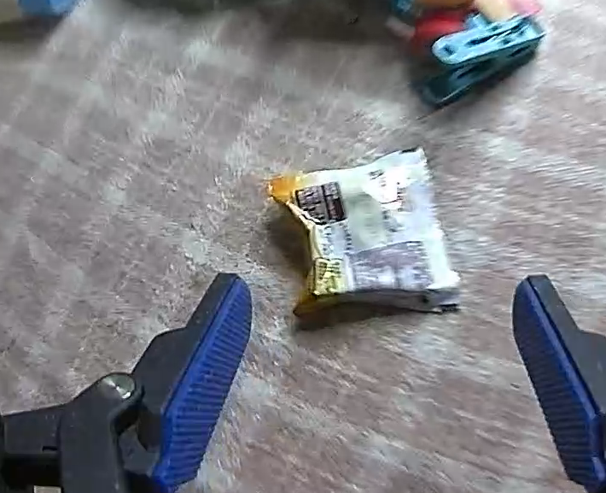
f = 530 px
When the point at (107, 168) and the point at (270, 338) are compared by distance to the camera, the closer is the point at (270, 338).
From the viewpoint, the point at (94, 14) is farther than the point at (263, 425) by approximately 0.07 meters.
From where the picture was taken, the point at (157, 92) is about 0.23 meters away.
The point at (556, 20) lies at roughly 0.19 meters from the camera.
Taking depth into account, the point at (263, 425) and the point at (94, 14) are 0.23 meters apart.
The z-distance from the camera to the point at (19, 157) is 0.24 meters.
